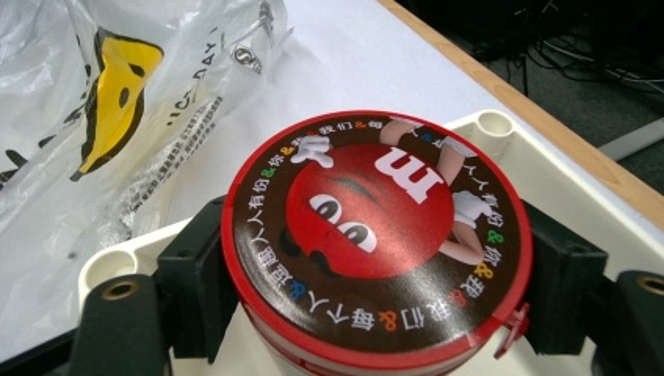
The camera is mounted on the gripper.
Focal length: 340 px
Straight-line distance, the spot at pixel [174, 163] to the tub at pixel [376, 235]: 131 mm.
In this photo, of the tub at pixel [376, 235] and the spot at pixel [436, 19], the more distant one is the spot at pixel [436, 19].
Out of the spot at pixel [256, 115] and the spot at pixel [201, 130], closest to the camera is the spot at pixel [201, 130].
Between the spot at pixel [597, 127] and the spot at pixel [569, 47], the nearer to the camera turns out to be the spot at pixel [597, 127].
The depth at the spot at pixel [174, 163] is 167 mm.
Measured point to point, the spot at pixel [597, 127] and the spot at pixel [569, 47] are 542 mm apart.
